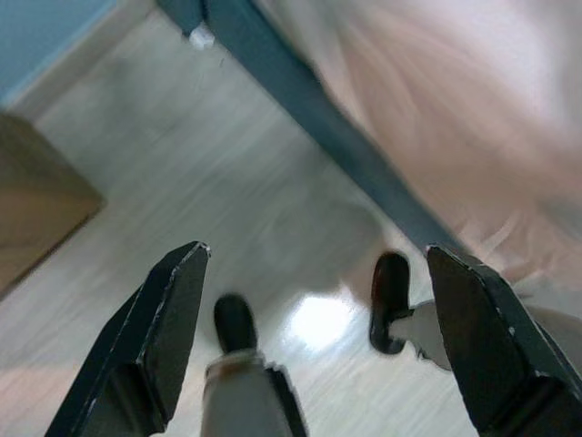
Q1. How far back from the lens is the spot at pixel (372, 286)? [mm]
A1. ~688 mm

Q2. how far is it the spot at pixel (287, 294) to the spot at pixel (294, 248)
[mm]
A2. ~85 mm

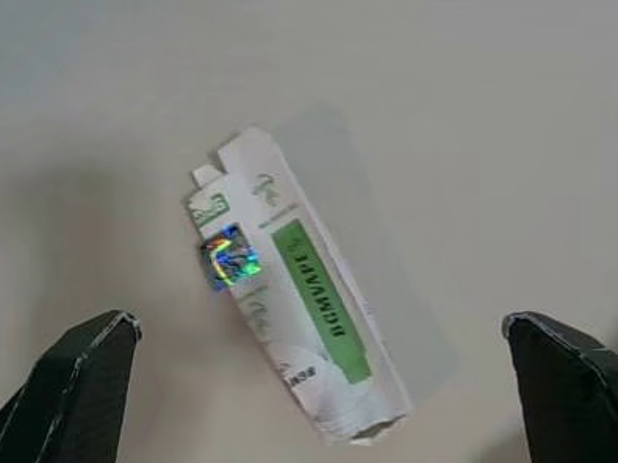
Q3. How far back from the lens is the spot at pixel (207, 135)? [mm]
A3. ~327 mm

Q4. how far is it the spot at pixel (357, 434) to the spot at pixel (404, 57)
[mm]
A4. ~185 mm

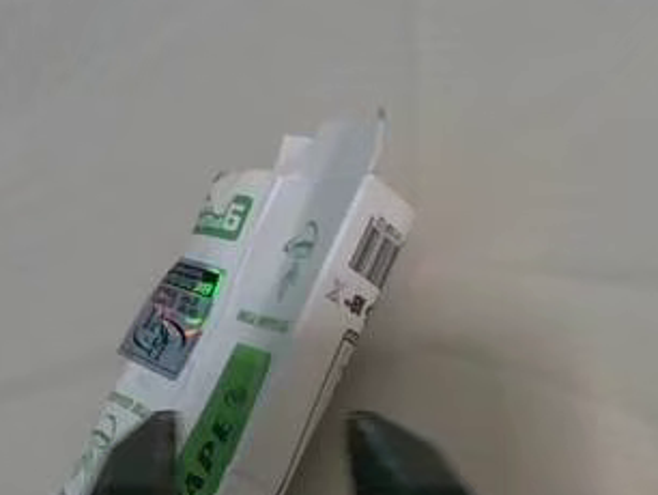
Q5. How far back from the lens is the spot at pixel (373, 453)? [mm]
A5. ~98 mm

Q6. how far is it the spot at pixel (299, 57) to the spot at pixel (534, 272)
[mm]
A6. ~90 mm

